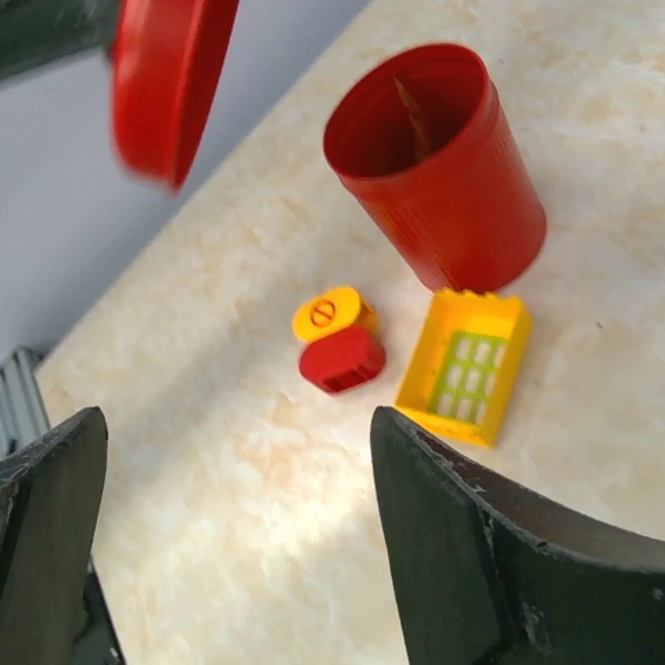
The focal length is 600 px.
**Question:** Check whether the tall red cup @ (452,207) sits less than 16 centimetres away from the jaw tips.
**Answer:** no

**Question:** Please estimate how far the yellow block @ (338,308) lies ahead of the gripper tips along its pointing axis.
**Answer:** approximately 25.0 centimetres

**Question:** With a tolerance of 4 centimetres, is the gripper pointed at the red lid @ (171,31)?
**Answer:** no

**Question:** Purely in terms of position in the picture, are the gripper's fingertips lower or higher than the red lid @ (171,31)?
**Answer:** lower

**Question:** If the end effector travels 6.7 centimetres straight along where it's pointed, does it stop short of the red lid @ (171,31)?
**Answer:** yes

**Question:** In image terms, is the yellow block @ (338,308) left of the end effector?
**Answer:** no

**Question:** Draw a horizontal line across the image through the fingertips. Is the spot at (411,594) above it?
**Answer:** no

